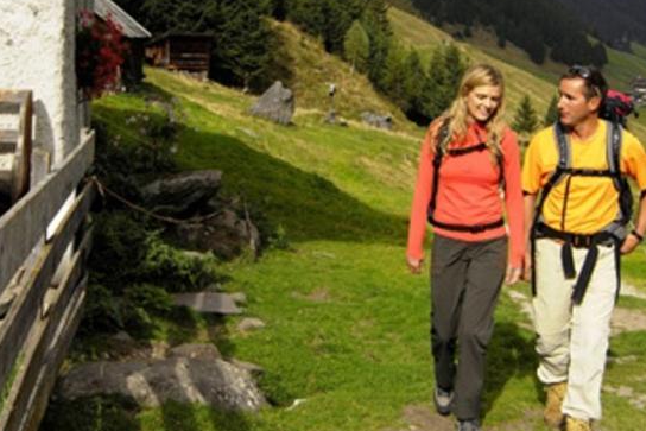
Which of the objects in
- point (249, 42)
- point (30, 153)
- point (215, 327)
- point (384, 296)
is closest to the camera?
point (30, 153)

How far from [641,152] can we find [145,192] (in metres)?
7.53

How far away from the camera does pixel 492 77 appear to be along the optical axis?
18.9 feet

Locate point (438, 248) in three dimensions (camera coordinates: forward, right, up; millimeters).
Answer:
(6091, 855, -239)

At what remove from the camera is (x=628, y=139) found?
5.95 meters

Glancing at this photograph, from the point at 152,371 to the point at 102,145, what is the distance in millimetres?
7723

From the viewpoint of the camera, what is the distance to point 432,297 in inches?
248

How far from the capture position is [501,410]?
688cm

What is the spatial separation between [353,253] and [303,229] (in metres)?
1.95

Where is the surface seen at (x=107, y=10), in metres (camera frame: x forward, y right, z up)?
(32.06, -9.09, 8.66)

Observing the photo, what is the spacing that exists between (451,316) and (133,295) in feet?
12.8

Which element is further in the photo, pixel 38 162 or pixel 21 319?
pixel 38 162

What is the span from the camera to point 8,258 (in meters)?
3.82

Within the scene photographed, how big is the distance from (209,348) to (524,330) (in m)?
4.01

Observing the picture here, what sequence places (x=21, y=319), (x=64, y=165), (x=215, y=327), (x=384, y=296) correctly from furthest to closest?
(x=384, y=296) > (x=215, y=327) > (x=64, y=165) > (x=21, y=319)

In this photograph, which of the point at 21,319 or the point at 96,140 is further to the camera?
the point at 96,140

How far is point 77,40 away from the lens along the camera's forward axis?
29.1 ft

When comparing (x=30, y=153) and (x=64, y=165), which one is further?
(x=30, y=153)

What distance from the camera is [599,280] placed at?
5.96 m

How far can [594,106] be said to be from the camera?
18.8ft

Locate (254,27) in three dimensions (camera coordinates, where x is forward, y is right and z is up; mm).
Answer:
(63244, -5552, 15307)

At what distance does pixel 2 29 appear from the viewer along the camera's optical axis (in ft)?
24.8

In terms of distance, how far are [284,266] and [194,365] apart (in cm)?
561
